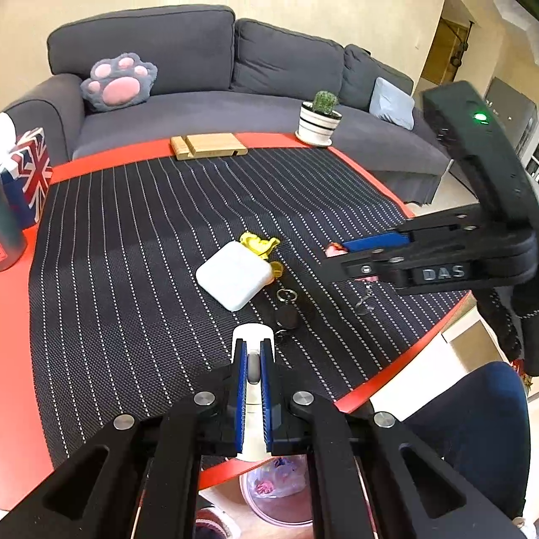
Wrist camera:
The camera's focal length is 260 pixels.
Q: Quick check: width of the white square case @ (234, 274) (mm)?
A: 58 mm
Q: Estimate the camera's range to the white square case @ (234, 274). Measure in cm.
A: 23.7 cm
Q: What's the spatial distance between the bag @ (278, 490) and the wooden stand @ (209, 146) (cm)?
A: 73.5 cm
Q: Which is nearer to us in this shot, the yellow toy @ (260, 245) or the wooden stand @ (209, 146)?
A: the yellow toy
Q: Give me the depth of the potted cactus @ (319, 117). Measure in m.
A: 0.457 m
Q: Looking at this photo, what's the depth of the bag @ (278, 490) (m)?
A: 0.460 m
